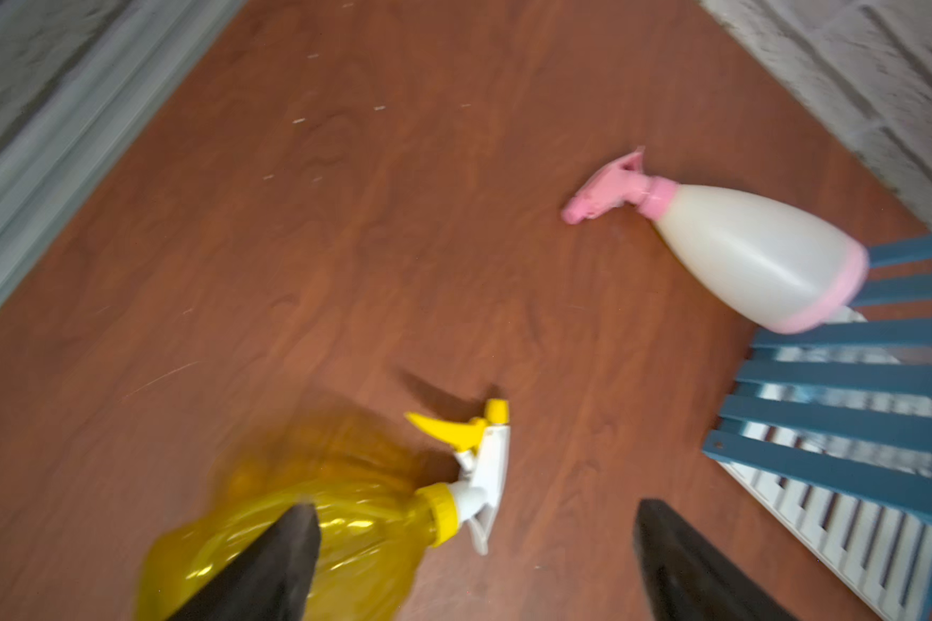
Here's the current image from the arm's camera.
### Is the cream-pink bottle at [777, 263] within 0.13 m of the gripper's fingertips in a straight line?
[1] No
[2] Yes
1

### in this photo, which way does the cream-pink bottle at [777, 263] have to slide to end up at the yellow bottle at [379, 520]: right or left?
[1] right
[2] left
2

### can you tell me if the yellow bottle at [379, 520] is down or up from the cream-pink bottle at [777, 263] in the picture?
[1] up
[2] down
2

